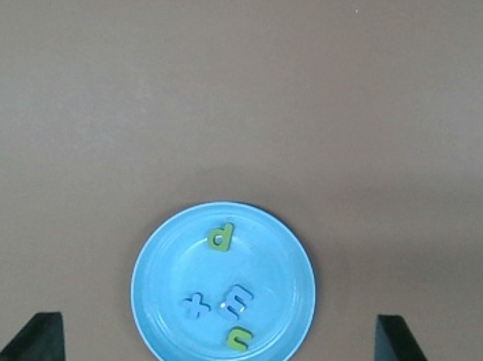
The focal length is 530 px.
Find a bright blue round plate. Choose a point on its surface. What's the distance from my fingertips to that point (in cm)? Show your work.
Where the fingertips would meet: pixel (219, 344), depth ~ 16.4 cm
Bright blue round plate: pixel (223, 288), depth ~ 59.1 cm
Forward = object depth - fingertip depth = 59.1 - 16.4 = 42.7 cm
Right of the fingertips ~ -2.3 cm
Down from the fingertips ~ 9.9 cm
Straight-line distance = sqrt(forward**2 + right**2 + down**2) = sqrt(42.7**2 + (-2.3)**2 + 9.9**2) = 43.9 cm
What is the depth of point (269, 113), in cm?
59.9
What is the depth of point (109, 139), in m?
0.60
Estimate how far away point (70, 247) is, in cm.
59.8
